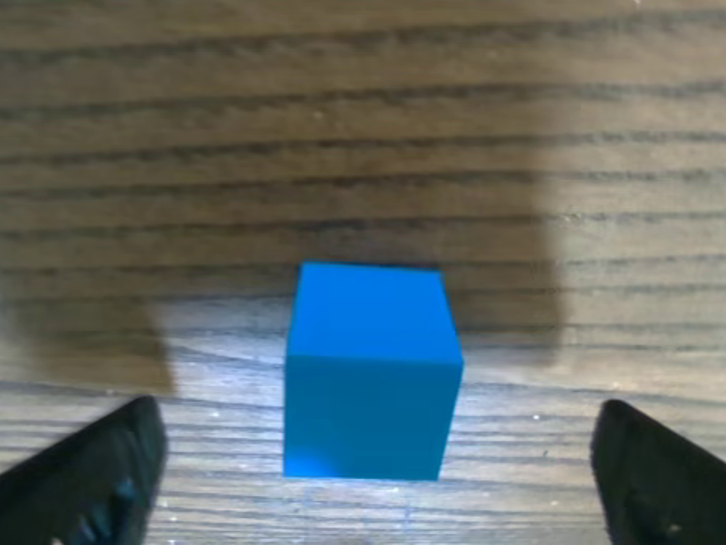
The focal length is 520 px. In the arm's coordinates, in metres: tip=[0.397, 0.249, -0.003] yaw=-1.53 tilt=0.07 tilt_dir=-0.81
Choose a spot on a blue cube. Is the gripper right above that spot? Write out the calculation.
Blue cube: at (372, 370)
Spot straight below the gripper: (378, 425)
Gap right in the image ~ -0.002 m
Gap up in the image ~ 0.023 m
Image right, in the arm's axes = (cos(yaw), sin(yaw)) = (cos(-1.53), sin(-1.53)) = (0.041, -0.999)
Image up, in the arm's axes = (-sin(yaw), cos(yaw)) = (0.999, 0.041)
Move = gap right * image right + gap up * image up = -0.002 * (0.041, -0.999) + 0.023 * (0.999, 0.041) = (0.023, 0.003) m
Target = tip + move = (0.397, 0.249) + (0.023, 0.003) = (0.420, 0.252) m
Length of the move = sqrt(0.023**2 + 0.003**2) = 0.023 m
Lined up (within 0.02 m)? 0.023 >= 0.02, so no
